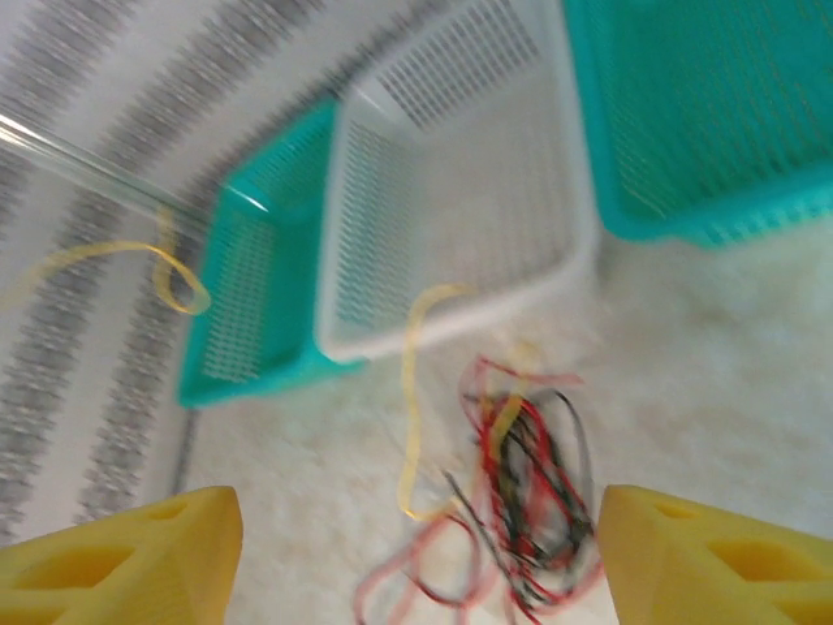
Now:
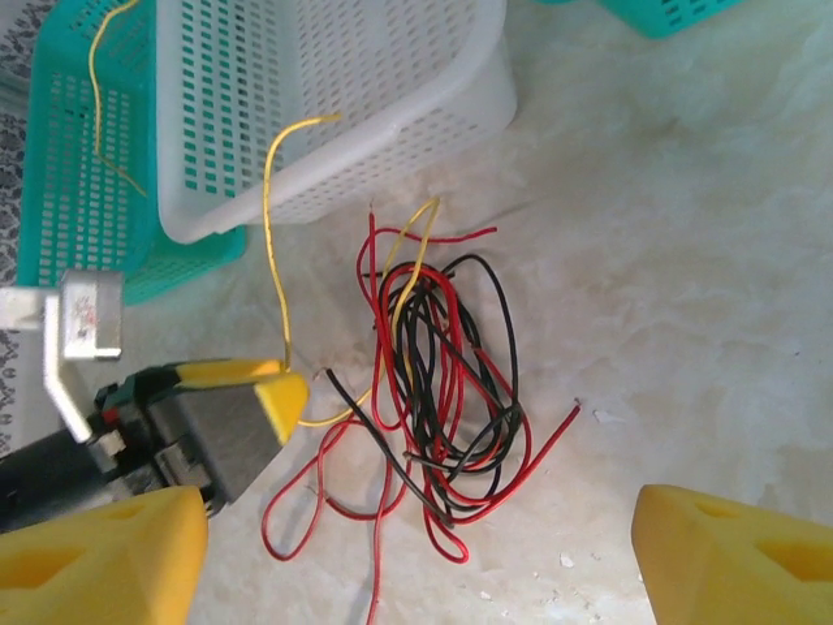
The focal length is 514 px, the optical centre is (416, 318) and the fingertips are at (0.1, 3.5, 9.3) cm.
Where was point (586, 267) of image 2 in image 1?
[649, 414]
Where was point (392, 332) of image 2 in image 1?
[494, 450]
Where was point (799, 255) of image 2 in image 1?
[819, 425]
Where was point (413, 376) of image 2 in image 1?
[507, 486]
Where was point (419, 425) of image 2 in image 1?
[509, 526]
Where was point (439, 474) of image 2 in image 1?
[525, 567]
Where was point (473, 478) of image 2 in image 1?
[550, 574]
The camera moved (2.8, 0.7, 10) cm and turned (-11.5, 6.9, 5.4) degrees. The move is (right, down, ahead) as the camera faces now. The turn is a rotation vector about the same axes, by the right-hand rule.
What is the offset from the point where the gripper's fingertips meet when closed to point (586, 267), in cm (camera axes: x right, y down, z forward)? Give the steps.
Same point in image 1: (649, 414)
Lens distortion: small
Without the rotation = (649, 414) rotated by (11.5, -6.9, -5.4) degrees = (578, 290)
Disparity in y = 290 − 267 = 23 px
Pixels from centre = 290 − 318 = -28 px
Depth = (focal length × move down − pixels from centre × move ahead) / disparity = (514 × 0.7 − (-28) × 10) / 23 = (359.8 − (-280)) / 23 = 639.8 / 23 = 27.8 cm
Right of the camera = (x − centre x) × depth / focal length = (586 − 416) × 27.8 / 514 = 9.2 cm
Down from the camera = (y − centre y) × depth / focal length = (267 − 318) × 27.8 / 514 = -2.8 cm
Offset = (right, down, depth) − fingertips = (9.2, -2.8, 27.8) − (0.1, 3.5, 9.3) = (9.1, -6.3, 18.5) cm
If I closed now, would that point be between the fingertips? no
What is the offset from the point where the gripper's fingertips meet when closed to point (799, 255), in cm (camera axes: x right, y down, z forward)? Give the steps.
Same point in image 1: (819, 425)
Lens distortion: small
Without the rotation = (819, 425) rotated by (11.5, -6.9, -5.4) degrees = (726, 284)
Disparity in x = 726 − 799 = -73 px
Pixels from centre = 726 − 416 = 310 px
Depth = (focal length × move right − pixels from centre × move ahead) / disparity = (514 × 2.8 − 310 × 10) / (-73) = (1439.2 − 3100) / (-73) = -1660.8 / (-73) = 22.8 cm
Right of the camera ≈ 17.3 cm
Down from the camera ≈ -2.8 cm
Offset = (right, down, depth) − fingertips = (17.3, -2.8, 22.8) − (0.1, 3.5, 9.3) = (17.2, -6.3, 13.5) cm
If I closed now, would that point be between the fingertips? no
